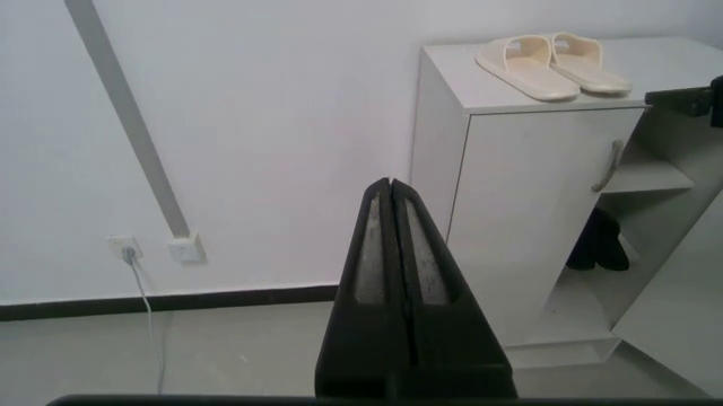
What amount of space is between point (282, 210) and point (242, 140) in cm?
18.0

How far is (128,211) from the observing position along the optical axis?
2.514 feet

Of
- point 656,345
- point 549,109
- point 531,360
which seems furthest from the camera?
point 531,360

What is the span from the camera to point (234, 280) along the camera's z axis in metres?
0.92

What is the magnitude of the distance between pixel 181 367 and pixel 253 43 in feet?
2.46

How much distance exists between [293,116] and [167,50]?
0.22 metres

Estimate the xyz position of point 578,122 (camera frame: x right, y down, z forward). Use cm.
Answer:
(26.7, -10.3, 44.5)

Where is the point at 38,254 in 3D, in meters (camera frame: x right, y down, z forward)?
(-0.719, 0.107, 0.817)

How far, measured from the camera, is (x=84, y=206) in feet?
2.46

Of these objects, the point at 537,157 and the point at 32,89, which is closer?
the point at 537,157

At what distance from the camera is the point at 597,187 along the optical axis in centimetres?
51.0

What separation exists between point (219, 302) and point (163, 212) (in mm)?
312

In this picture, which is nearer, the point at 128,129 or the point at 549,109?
the point at 549,109

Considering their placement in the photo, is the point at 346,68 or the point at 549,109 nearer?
the point at 549,109

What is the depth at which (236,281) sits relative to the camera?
3.041 feet

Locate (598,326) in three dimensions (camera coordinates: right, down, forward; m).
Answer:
(0.547, 0.274, 0.833)

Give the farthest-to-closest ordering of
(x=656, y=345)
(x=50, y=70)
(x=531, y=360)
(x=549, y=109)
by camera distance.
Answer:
(x=531, y=360) > (x=656, y=345) > (x=50, y=70) > (x=549, y=109)

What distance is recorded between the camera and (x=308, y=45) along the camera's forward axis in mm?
600

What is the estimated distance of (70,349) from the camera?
0.90 meters

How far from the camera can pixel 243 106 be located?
0.65 metres

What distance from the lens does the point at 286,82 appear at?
633mm

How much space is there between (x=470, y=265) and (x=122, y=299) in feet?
2.81

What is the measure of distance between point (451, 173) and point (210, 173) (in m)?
0.48
